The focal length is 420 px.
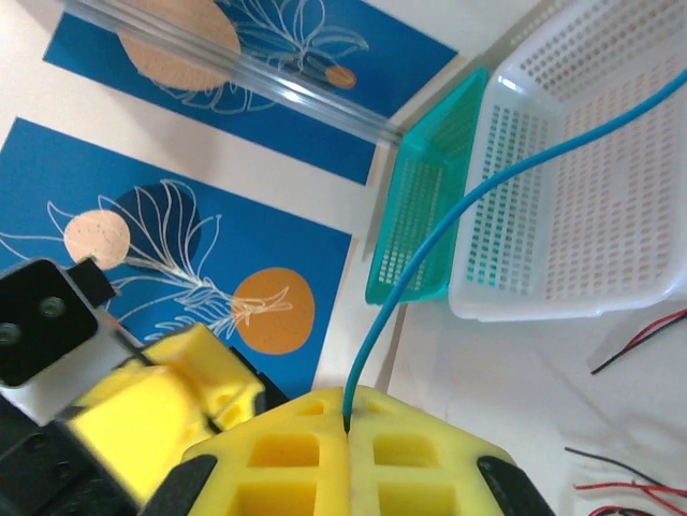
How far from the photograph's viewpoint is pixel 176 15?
73.0 centimetres

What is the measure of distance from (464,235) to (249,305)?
43.1 cm

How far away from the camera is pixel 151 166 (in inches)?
29.56

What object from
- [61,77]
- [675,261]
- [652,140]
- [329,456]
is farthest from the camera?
[61,77]

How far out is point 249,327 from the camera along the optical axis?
77.5 centimetres

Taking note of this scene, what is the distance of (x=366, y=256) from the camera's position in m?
0.87

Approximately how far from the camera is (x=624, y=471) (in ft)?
1.18

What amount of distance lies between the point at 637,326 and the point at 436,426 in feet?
1.34

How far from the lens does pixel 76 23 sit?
0.73 metres

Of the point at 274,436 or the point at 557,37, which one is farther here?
the point at 557,37

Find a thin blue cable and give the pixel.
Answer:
(481, 190)

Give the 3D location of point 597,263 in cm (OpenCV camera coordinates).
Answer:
(26.9, 0.6, 44.0)

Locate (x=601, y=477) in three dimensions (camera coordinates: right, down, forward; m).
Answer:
(0.233, 0.196, 0.374)

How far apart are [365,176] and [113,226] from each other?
48.7 centimetres

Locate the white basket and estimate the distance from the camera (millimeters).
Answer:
(579, 215), 483 millimeters

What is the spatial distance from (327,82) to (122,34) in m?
0.38

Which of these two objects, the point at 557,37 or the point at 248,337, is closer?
the point at 557,37

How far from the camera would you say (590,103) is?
0.52 meters

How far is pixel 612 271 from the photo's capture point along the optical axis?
0.42 m
